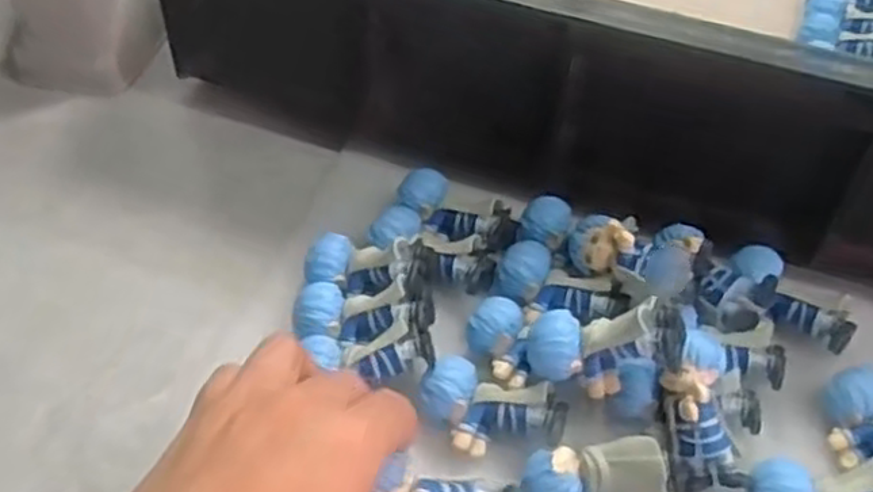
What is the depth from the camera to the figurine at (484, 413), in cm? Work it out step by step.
Edge pixels: (417, 391), (560, 439)
True size across the view ~ 6.3 cm
Size in pixels = sqrt((560 - 417)**2 + (439 - 391)**2) = 151 px
Focal length ~ 890 px
Depth = focal length * true size / size in pixels = 890 * 6.3 / 151 = 37.1 cm
